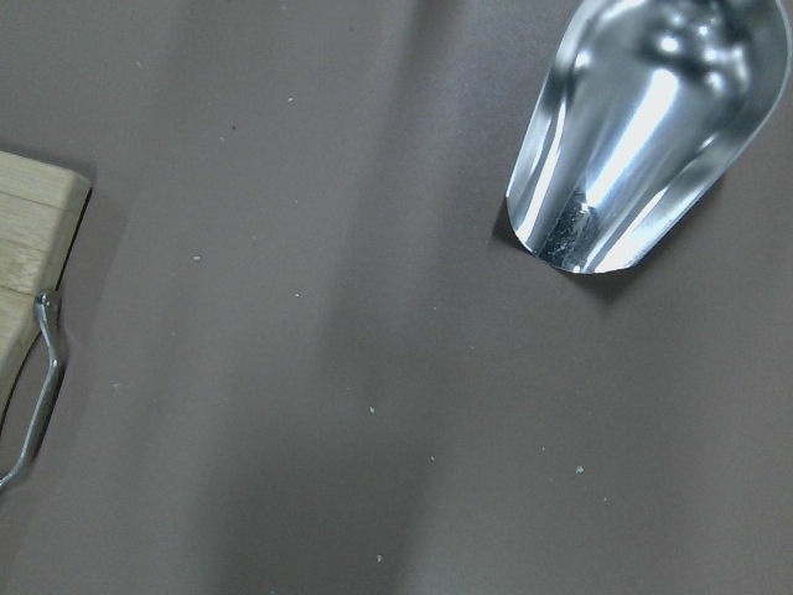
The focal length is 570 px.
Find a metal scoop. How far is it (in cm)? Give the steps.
Pixel: (659, 89)
Endpoints: (544, 87), (733, 158)
Size in the image = √((733 − 544)² + (158 − 87)²) = 202 px
Physical size ≈ 9.3 cm
Distance = focal length × physical size ÷ size in the image = 570 × 9.3 ÷ 202 = 26.2 cm
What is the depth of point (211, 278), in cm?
29.6
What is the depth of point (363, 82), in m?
0.304
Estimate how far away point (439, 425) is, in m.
0.282
